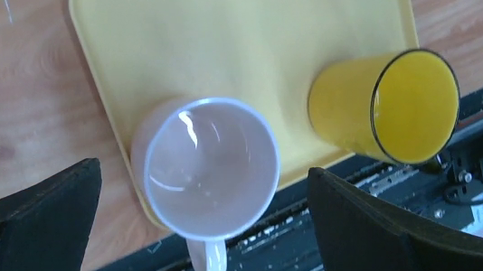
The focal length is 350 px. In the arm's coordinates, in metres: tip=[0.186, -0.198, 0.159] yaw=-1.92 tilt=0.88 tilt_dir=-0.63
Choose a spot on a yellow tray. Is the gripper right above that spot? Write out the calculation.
Yellow tray: at (239, 12)
Spot straight below the gripper: (148, 142)
Gap right in the picture ~ 0.074 m
Gap up in the picture ~ 0.111 m
Picture right, in the arm's axes = (cos(yaw), sin(yaw)) = (cos(-1.92), sin(-1.92)) = (-0.342, -0.940)
Picture up, in the arm's axes = (-sin(yaw), cos(yaw)) = (0.940, -0.342)
Move = gap right * picture right + gap up * picture up = 0.074 * (-0.342, -0.940) + 0.111 * (0.940, -0.342) = (0.079, -0.108) m
Target = tip + move = (0.186, -0.198) + (0.079, -0.108) = (0.265, -0.306) m
Distance to move = sqrt(0.079**2 + (-0.108)**2) = 0.134 m
Lined up (within 0.02 m)? 0.134 >= 0.02, so no
